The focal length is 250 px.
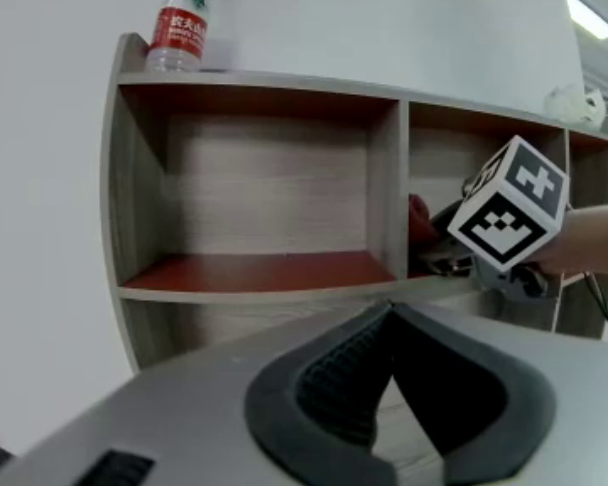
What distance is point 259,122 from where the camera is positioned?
0.353 meters

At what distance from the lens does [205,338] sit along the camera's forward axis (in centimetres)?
42.9

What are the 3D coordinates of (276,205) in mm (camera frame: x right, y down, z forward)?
(-42, -55, 383)

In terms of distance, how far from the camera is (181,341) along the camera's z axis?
0.423m

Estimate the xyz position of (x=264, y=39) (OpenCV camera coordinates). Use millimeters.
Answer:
(-81, -302, 322)

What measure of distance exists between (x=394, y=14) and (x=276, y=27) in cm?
21.1

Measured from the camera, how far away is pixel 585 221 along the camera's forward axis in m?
0.131

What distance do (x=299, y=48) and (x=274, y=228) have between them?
0.924 feet

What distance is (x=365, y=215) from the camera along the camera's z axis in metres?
0.390

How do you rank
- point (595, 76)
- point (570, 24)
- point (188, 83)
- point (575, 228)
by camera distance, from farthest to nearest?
point (595, 76) → point (570, 24) → point (188, 83) → point (575, 228)

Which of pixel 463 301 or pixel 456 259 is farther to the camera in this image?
pixel 463 301

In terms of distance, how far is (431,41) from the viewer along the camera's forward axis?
31.8cm

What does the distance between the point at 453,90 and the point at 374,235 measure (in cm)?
30.5

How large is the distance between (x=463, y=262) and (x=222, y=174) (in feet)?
1.108

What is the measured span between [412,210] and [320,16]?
0.347 metres

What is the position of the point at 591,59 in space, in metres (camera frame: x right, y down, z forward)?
(3.459, -2.116, 1.257)

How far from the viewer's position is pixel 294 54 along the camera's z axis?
329 millimetres

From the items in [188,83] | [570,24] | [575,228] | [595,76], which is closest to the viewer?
[575,228]

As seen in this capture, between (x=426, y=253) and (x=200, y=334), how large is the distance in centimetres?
36.7

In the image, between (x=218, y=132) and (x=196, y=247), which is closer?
(x=218, y=132)

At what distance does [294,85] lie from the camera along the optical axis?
0.225 m

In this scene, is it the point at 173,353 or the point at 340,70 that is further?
the point at 173,353

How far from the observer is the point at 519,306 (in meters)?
0.411
